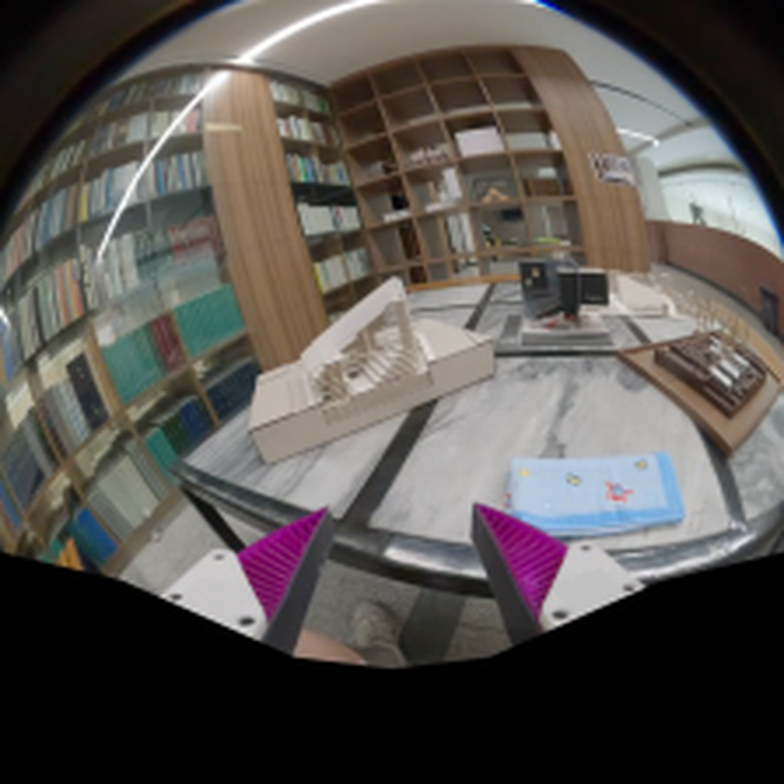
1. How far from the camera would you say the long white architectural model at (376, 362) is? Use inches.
25.5 inches
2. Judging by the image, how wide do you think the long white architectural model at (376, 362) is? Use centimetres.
22.8 centimetres
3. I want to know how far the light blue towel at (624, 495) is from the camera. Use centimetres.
28.4 centimetres
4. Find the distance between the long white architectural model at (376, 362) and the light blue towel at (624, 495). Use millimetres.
526 millimetres
